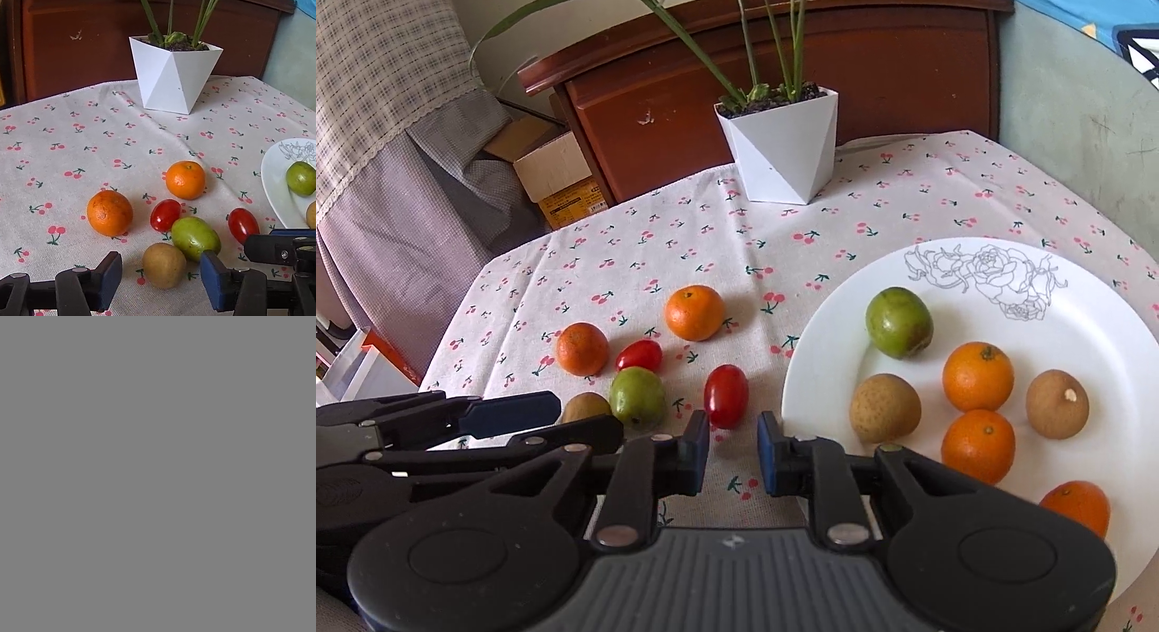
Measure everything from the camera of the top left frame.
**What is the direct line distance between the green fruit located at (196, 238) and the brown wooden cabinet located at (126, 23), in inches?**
Roughly 11.3 in.

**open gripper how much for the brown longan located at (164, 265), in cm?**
Best guess: 2.6 cm.

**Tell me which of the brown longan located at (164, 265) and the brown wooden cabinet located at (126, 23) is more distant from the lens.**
The farther one is the brown wooden cabinet.

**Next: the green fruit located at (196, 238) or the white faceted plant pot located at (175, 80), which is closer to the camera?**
That's the green fruit.

